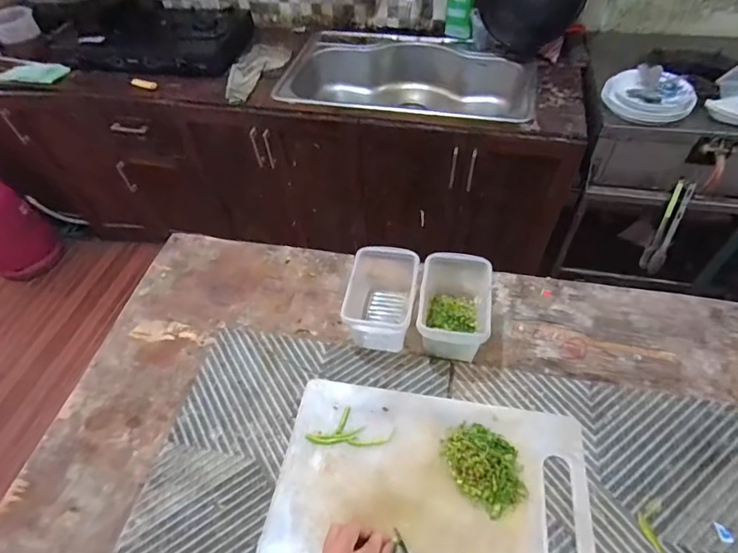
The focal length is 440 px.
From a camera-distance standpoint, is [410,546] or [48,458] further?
[48,458]

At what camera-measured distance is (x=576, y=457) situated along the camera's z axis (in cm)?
58.0

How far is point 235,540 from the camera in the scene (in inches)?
21.81

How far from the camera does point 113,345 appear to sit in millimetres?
752

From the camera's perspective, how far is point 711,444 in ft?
1.909

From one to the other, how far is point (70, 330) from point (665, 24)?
2557 millimetres

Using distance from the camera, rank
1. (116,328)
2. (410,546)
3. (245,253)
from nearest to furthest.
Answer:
(410,546) < (116,328) < (245,253)

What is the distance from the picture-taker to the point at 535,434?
0.605 m

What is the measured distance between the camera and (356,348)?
0.717m

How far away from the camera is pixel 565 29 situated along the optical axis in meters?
1.368

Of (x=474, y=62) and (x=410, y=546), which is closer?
(x=410, y=546)

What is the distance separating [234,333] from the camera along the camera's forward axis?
0.751 meters

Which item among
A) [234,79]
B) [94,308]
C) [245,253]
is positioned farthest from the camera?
[94,308]

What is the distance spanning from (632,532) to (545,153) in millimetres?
1004

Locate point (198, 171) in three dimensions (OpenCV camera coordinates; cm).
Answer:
(-69.7, -42.8, 177.8)

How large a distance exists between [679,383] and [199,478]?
2.322 ft

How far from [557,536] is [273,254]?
0.642 metres

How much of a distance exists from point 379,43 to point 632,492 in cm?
161.4

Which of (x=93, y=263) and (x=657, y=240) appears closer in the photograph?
(x=657, y=240)

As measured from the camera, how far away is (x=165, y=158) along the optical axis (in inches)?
70.93

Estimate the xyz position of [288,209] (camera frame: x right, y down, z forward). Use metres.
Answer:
(-0.317, -0.265, 1.712)

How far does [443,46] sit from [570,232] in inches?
32.34

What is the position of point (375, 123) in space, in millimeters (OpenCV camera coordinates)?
(20, -482, 1373)
